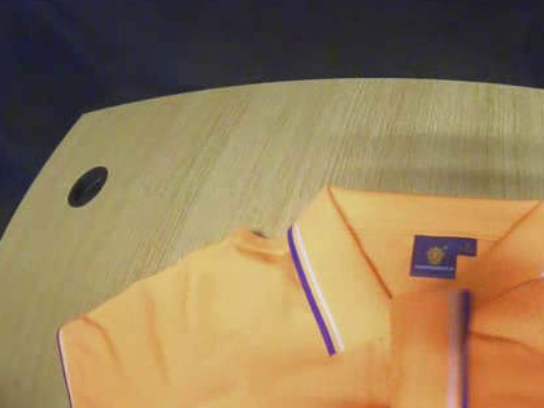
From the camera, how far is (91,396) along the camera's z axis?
0.851 ft

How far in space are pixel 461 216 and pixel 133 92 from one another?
0.432 m

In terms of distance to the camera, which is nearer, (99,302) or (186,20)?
(99,302)

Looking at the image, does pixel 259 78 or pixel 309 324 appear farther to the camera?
pixel 259 78

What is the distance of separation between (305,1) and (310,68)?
89mm

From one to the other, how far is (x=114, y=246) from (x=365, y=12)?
0.297m

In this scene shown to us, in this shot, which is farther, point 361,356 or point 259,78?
point 259,78

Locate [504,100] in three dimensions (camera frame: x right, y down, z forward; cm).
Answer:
(19.1, -11.3, 31.5)

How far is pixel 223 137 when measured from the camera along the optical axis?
1.274 feet

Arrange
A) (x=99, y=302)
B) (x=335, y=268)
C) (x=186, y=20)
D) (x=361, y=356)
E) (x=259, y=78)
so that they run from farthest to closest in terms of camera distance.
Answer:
(x=259, y=78)
(x=186, y=20)
(x=99, y=302)
(x=335, y=268)
(x=361, y=356)

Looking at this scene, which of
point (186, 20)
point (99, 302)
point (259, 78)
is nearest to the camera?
point (99, 302)

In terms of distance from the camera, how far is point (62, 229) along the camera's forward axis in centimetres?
39.8

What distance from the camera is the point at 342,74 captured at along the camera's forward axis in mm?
386

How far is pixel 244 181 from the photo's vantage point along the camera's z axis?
0.339 meters

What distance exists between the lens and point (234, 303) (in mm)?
265

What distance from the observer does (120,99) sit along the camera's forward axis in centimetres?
51.7

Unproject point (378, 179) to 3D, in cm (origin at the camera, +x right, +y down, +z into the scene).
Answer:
(7.6, -2.1, 29.6)

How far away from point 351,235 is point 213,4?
0.270 m

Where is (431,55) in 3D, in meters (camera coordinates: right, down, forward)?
(0.124, -0.153, 0.324)

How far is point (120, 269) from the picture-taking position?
0.327 metres

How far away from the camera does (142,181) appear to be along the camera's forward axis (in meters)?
0.390

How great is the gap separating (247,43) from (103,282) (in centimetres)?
26.9

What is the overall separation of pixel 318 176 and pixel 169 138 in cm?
18.6
